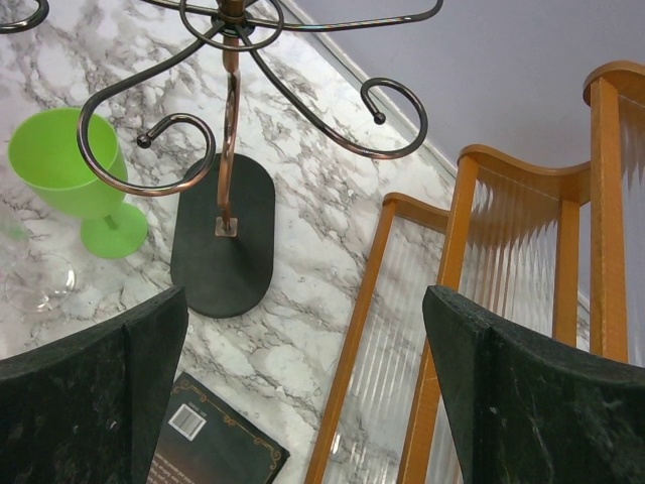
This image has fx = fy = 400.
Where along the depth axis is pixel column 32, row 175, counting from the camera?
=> 33.1cm
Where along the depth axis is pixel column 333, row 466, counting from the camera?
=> 42.8cm
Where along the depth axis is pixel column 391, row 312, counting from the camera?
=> 51.3cm
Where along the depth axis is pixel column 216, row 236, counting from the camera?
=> 48.3cm
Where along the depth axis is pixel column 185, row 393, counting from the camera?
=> 41.8cm
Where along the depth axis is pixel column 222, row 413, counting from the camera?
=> 41.7cm
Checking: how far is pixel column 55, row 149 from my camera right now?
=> 35.7cm
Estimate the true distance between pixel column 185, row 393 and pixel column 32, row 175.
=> 25.3cm
